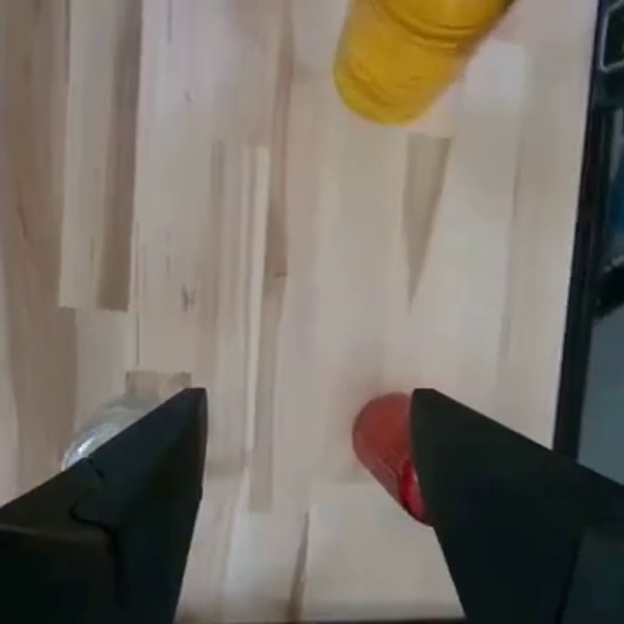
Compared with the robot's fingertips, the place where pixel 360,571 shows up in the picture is lower.
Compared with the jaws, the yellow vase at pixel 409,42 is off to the right.
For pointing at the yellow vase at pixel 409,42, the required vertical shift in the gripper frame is up.
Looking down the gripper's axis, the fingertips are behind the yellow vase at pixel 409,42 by 0.169 metres.
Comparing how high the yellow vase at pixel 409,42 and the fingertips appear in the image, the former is higher.
